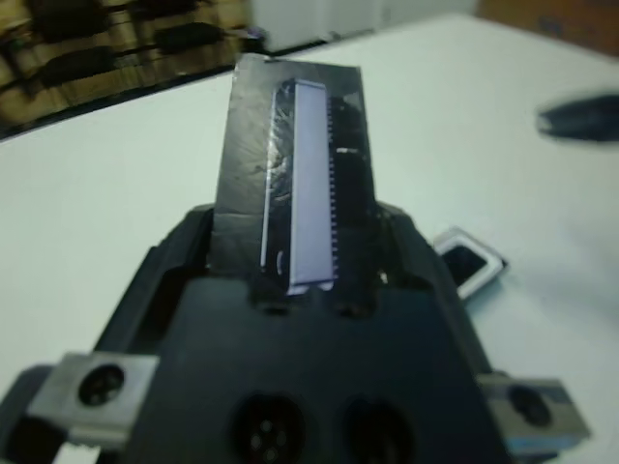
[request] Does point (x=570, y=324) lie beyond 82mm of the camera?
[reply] Yes
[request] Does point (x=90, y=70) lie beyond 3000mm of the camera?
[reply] No
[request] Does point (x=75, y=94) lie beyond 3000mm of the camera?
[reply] No
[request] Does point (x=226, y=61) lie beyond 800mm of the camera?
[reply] Yes
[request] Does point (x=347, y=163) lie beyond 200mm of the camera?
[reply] No
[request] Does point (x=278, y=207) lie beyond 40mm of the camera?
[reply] Yes
